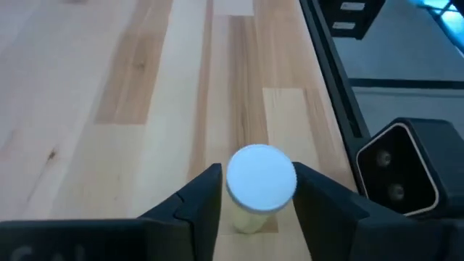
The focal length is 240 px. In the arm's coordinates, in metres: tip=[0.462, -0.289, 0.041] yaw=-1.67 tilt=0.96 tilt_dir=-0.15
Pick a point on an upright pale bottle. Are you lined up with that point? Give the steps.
Upright pale bottle: pixel (259, 186)
Spot straight below the gripper: (255, 173)
Offset right in the image ≈ -0.003 m
Offset up in the image ≈ -0.016 m
Image right, in the arm's axes = (cos(yaw), sin(yaw)) = (cos(-1.67), sin(-1.67)) = (-0.099, -0.995)
Image up, in the arm's axes = (-sin(yaw), cos(yaw)) = (0.995, -0.099)
Move = offset right × image right + offset up × image up = -0.003 × (-0.099, -0.995) + (-0.016) × (0.995, -0.099) = (-0.016, 0.005) m
New position = tip + move = (0.462, -0.289) + (-0.016, 0.005) = (0.446, -0.284) m
Length of the move = √((-0.016)² + 0.005²) = 0.017 m
Lined up (within 0.02 m)? 0.017 < 0.02, so yes
